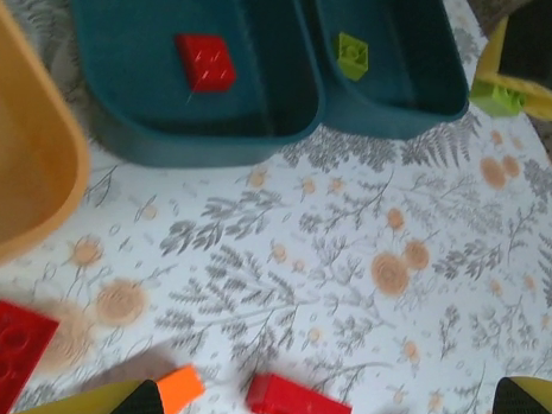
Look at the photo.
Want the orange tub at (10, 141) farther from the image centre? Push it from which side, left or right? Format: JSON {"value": "right"}
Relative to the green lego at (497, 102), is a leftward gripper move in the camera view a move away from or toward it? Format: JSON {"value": "away from"}
